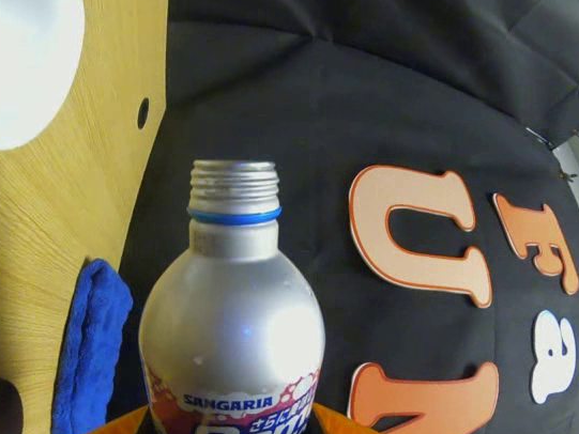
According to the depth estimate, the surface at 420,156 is 29.4 inches from the camera.
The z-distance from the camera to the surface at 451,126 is 33.0 inches.
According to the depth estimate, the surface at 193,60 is 28.7 inches from the camera.
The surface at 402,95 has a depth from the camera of 32.4 inches.
